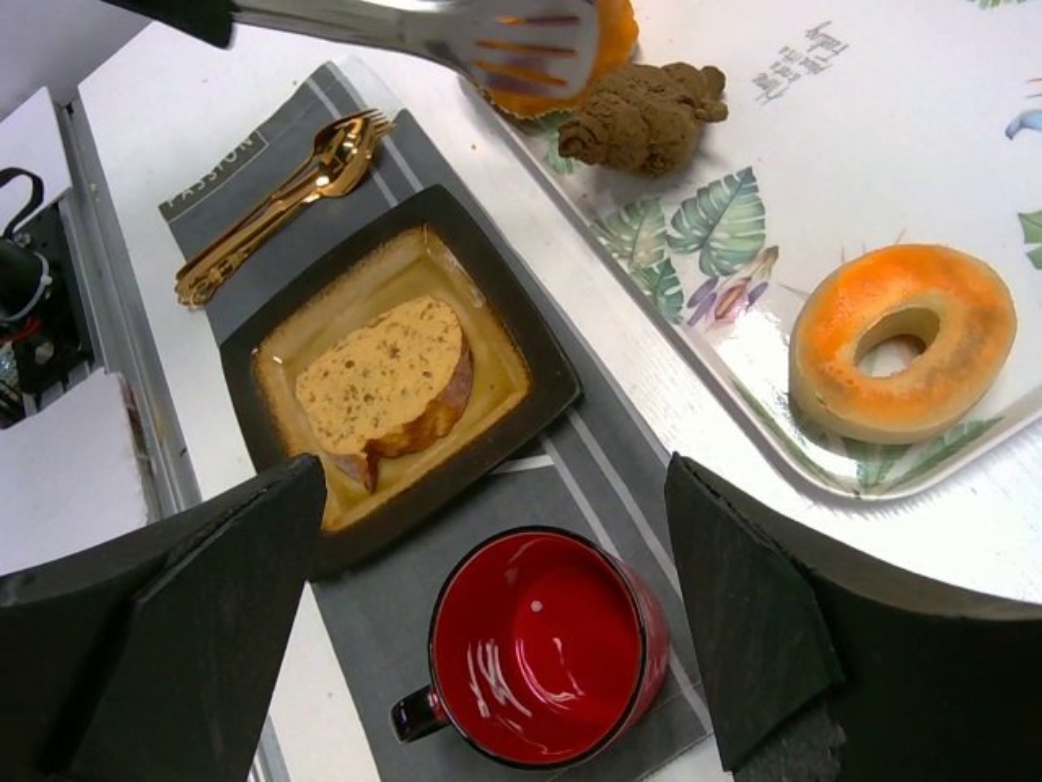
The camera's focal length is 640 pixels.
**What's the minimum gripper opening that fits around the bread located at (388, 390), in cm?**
I'd say 10.6 cm.

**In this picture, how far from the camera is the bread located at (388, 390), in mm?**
Depth: 372 mm.

